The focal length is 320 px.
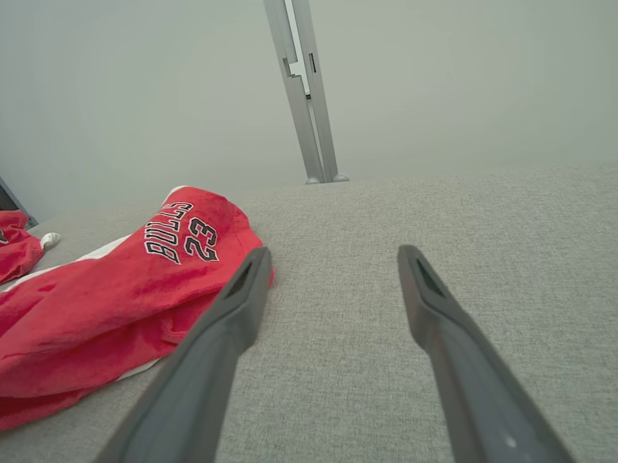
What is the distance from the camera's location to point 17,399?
0.20 m

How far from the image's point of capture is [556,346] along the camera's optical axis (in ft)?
0.57

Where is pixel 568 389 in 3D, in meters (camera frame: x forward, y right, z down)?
(0.156, 0.135, 0.082)

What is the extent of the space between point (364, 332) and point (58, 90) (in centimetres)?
95.9

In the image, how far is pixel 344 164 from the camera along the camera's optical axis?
738 mm

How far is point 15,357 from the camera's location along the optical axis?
0.19 metres

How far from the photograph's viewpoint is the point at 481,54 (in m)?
0.56

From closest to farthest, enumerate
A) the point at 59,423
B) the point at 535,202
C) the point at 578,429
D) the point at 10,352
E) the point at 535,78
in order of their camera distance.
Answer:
the point at 578,429
the point at 10,352
the point at 59,423
the point at 535,202
the point at 535,78

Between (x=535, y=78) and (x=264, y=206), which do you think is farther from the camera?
(x=535, y=78)

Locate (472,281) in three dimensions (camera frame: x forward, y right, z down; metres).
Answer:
(0.227, 0.119, 0.036)

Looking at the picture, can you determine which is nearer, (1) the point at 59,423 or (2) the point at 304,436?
(2) the point at 304,436

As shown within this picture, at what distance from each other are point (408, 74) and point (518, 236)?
0.46 m

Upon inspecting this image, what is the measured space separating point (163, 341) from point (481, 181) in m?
0.35

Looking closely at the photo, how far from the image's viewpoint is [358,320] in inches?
8.64

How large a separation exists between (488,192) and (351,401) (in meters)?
0.26

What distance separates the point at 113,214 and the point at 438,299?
0.53m

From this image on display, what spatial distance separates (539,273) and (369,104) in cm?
52.1

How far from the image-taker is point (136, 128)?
800 mm

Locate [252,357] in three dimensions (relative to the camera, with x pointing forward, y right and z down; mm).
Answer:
(214, -38, 84)

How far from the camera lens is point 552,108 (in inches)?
22.62

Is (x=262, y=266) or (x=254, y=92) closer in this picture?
(x=262, y=266)

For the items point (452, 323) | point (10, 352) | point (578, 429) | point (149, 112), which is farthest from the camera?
point (149, 112)

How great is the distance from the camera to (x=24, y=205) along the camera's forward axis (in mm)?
1043
